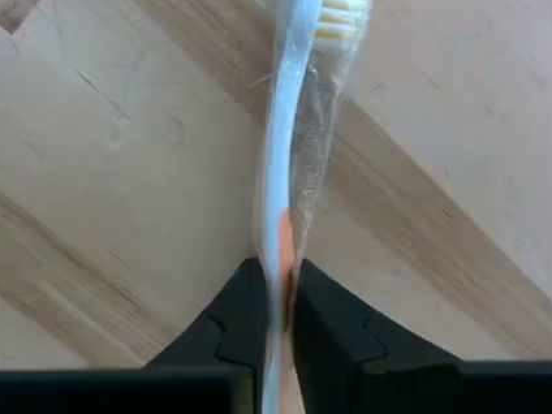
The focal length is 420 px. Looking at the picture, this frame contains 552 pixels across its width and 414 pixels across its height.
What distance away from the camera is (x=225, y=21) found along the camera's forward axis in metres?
0.099

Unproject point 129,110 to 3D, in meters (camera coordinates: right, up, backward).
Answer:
(-0.036, 0.024, -0.101)

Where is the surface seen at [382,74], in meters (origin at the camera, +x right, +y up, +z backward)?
(0.025, 0.032, -0.105)

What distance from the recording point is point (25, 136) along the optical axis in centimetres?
10.1

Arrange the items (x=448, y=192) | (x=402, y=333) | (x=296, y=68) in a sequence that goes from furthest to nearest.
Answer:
(x=448, y=192) > (x=296, y=68) > (x=402, y=333)

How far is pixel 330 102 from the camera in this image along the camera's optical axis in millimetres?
100

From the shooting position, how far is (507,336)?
129mm

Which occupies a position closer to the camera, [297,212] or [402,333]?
[402,333]

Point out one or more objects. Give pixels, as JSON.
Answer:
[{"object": "clear wrapper", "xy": [287, 134]}]

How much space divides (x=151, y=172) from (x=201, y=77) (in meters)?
0.027

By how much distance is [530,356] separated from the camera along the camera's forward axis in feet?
0.426

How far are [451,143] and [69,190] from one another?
9.9cm

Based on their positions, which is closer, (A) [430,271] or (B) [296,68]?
(B) [296,68]

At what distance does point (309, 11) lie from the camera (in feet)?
0.310

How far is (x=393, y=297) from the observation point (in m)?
0.121

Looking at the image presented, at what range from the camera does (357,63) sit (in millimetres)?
102

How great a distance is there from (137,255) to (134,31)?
0.057 meters

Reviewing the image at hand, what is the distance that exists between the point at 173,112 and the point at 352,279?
6.5 cm
